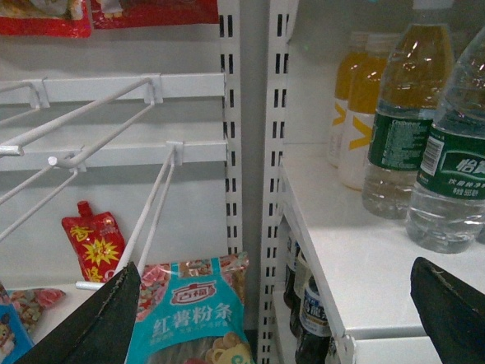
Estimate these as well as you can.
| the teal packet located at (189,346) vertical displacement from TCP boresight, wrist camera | down: 328 mm |
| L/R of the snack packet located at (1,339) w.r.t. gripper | left |
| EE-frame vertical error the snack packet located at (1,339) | down: 234 mm |
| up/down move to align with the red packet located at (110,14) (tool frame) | up: 68 mm |
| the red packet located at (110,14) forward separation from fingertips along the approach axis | 371 mm |
